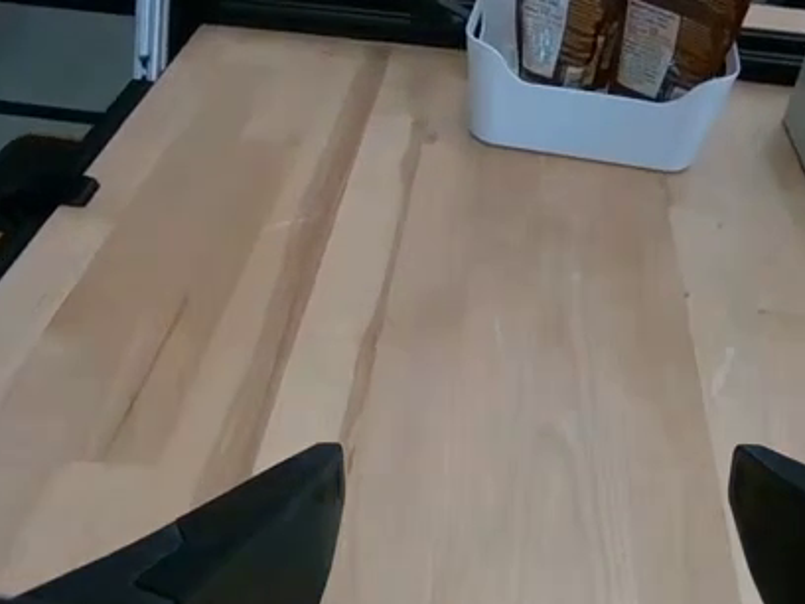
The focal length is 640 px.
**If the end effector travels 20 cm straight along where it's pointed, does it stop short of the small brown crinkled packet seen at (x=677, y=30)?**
Yes

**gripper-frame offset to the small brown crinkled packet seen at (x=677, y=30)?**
Right 12.8 cm; up 11.3 cm; forward 39.1 cm

